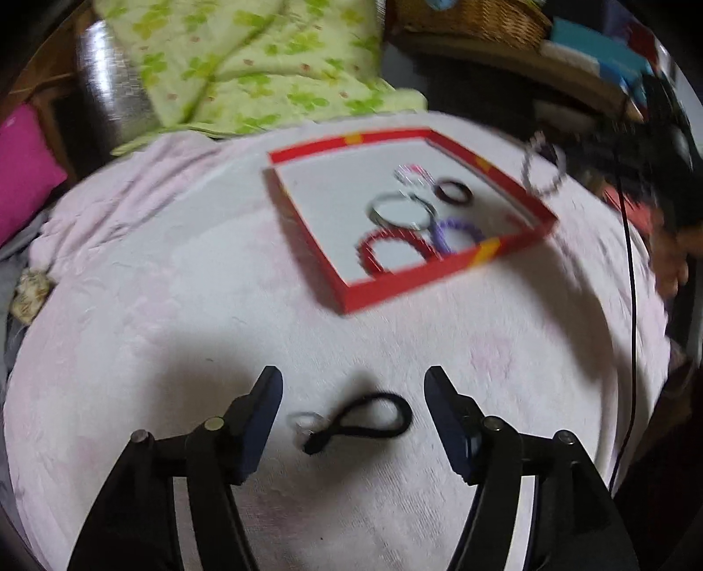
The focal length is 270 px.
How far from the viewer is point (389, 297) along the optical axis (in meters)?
0.194

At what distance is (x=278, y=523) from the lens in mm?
113

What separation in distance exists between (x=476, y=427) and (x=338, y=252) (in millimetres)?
179

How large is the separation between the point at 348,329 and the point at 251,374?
7.5 centimetres

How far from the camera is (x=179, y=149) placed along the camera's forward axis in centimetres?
35.8

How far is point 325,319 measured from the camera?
19.5 centimetres

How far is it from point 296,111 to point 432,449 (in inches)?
27.23

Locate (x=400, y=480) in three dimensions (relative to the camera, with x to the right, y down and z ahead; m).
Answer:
(0.028, 0.103, 0.129)

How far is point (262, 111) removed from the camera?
1.675ft

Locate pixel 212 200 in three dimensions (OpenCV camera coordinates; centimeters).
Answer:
(-18.6, -13.6, 31.2)

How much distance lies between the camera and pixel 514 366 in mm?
164

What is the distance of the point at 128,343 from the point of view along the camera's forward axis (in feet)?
0.591

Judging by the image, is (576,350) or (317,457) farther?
(576,350)

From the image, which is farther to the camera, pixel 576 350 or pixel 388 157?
pixel 388 157

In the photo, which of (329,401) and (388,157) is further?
(388,157)

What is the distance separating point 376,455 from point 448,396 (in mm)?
75

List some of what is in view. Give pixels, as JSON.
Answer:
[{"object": "black hair tie", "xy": [367, 420]}]

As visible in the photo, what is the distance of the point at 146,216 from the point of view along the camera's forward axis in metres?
0.334
